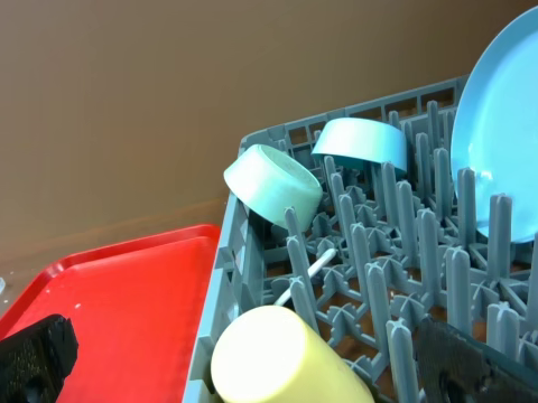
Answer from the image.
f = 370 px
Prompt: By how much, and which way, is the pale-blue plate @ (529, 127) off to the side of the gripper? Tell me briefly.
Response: I'd say 246 millimeters right.

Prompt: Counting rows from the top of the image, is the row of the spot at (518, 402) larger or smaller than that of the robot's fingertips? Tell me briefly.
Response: The row number is larger for the spot at (518, 402).

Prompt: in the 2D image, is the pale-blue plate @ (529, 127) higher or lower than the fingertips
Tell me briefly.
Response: The pale-blue plate @ (529, 127) is higher in the 2D image.

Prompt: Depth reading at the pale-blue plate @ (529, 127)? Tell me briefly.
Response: 311 millimeters from the camera.

